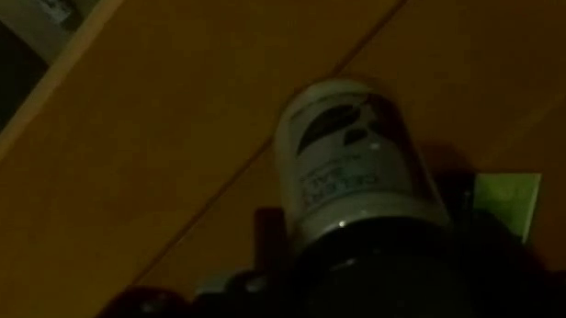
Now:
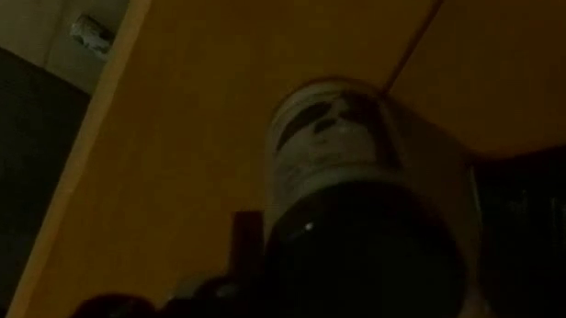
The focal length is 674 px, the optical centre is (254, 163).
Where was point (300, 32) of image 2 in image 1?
[254, 34]
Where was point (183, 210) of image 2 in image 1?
[121, 158]
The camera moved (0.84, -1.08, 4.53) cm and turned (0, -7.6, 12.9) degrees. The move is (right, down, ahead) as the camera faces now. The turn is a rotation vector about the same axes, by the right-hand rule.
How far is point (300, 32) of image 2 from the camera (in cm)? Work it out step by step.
Same point in image 1: (254, 34)
Lens distortion: small
With the camera's turn undone = (254, 34) rotated by (0, 7.6, -12.9) degrees = (314, 26)
Shift in x = 314 - 300 = 14 px
Pixels from centre = 314 - 254 = 60 px
Depth = (focal length * move right - pixels from centre * move ahead) / shift = (674 * 0.84 - 60 * 4.53) / 14 = (566.16 - 271.8) / 14 = 294.36 / 14 = 21.0 cm
